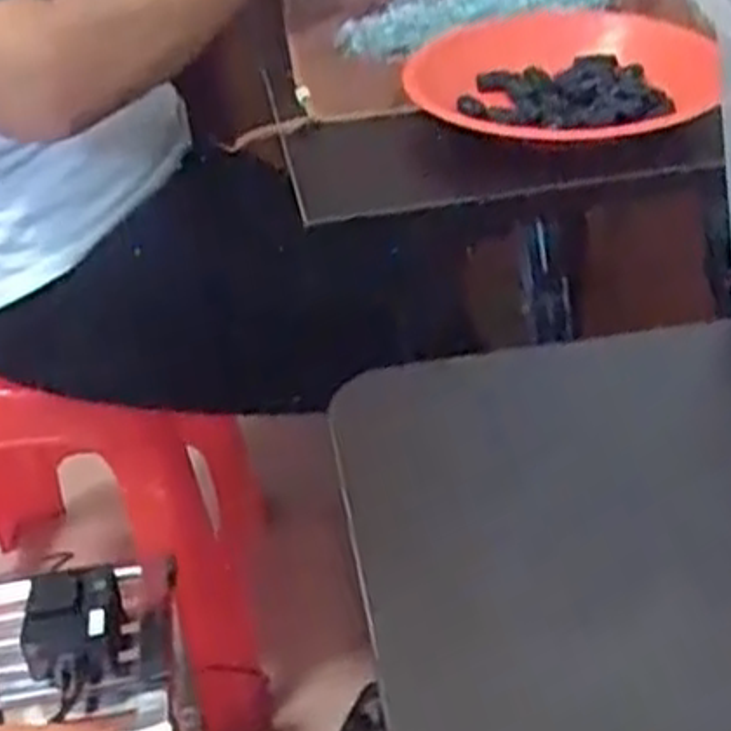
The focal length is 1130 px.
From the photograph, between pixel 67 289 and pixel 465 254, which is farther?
pixel 67 289

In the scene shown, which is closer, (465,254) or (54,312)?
(465,254)

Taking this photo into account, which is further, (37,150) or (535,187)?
(37,150)

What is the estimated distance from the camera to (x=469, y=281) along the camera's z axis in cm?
73.8

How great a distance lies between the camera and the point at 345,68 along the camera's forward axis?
33.80 inches

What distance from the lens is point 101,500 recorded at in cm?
165.6

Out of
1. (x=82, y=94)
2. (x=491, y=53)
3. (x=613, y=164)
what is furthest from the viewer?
(x=82, y=94)

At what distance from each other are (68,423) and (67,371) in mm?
81

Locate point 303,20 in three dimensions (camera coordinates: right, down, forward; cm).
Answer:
(-4.9, -27.5, 89.2)

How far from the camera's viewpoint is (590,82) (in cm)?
72.1

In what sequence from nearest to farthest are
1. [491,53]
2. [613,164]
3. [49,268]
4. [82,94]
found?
[613,164], [491,53], [82,94], [49,268]

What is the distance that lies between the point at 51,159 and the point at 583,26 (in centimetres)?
43.0

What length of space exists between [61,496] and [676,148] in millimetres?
1197

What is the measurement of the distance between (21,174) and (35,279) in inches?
3.52

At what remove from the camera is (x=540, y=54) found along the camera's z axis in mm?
774

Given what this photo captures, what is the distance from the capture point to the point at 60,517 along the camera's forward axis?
5.439 feet

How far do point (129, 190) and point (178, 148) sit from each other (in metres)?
0.06

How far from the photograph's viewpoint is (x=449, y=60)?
2.397ft

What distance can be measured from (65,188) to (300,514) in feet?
3.13

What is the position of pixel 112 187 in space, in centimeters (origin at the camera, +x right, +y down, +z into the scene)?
(-22.0, -15.5, 97.4)

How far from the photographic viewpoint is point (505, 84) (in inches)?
30.09

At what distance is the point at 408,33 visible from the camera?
859 millimetres

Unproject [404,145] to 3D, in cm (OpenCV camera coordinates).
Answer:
(2.6, -14.8, 75.8)
